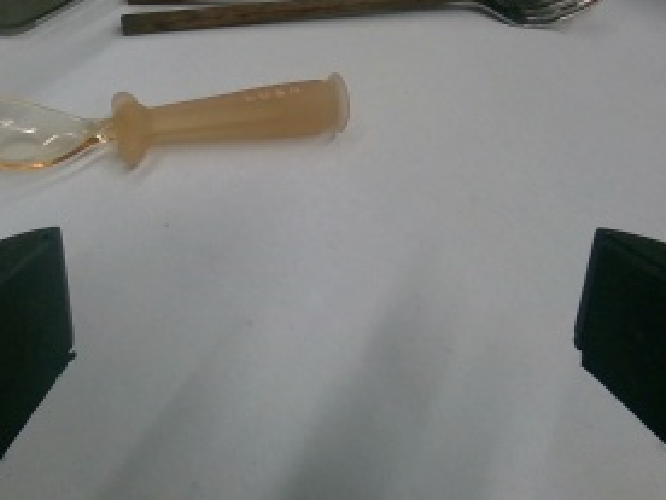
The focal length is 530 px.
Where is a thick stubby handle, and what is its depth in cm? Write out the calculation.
Pixel: (302, 107)
Opposite edges: (112, 130), (347, 111)
Size in pixels = sqrt((347 - 112)^2 + (130 - 111)^2) = 236 px
Real size ≈ 8.3 cm
Distance = focal length * real size / size in pixels = 530 * 8.3 / 236 = 18.6 cm
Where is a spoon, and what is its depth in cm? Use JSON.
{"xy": [3, 131], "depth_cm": 17.2}
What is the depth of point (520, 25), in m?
0.27
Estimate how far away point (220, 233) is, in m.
0.16
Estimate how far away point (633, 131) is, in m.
0.23
